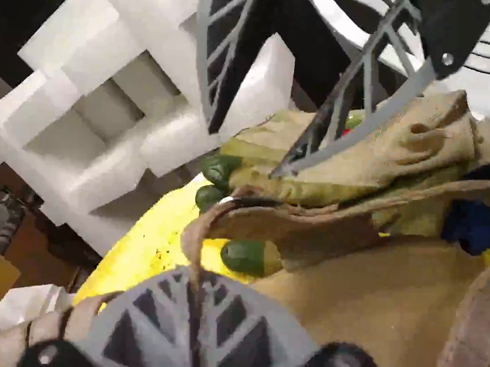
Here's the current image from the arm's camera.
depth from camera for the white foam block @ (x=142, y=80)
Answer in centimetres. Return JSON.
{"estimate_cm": 110.7}
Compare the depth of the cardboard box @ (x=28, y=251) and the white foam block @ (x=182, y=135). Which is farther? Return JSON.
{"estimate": "cardboard box"}
